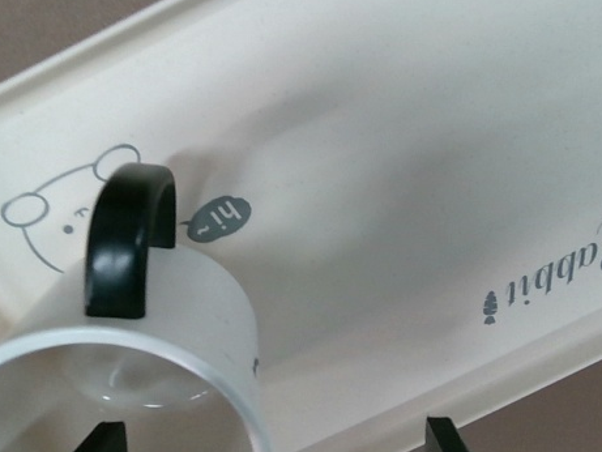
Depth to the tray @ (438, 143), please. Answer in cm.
Depth: 20.7 centimetres.

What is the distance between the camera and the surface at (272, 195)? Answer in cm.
It's 20.7 centimetres away.

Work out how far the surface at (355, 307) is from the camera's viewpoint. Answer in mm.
The camera is 226 millimetres from the surface at (355, 307).

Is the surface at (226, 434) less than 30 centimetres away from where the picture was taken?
yes

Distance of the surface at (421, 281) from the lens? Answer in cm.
About 22.6 centimetres.

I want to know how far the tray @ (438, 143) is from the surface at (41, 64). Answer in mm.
Somewhere around 151 millimetres.

